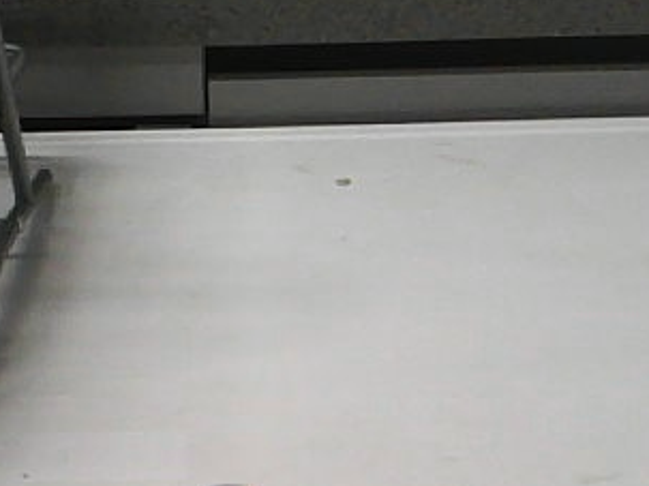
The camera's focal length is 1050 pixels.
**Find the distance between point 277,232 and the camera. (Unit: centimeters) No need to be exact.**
57cm, roughly.

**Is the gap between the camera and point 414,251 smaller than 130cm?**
Yes

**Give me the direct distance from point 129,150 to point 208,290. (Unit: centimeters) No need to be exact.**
Roughly 18cm.

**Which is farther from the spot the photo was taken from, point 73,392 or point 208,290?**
Point 208,290, I'd say.

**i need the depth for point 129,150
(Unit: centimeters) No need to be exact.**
66cm, roughly.

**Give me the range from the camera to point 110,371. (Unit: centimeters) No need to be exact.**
That's 45cm.

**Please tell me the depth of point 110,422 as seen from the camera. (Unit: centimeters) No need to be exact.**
Looks like 41cm.

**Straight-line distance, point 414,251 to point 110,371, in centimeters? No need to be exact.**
Just about 18cm.

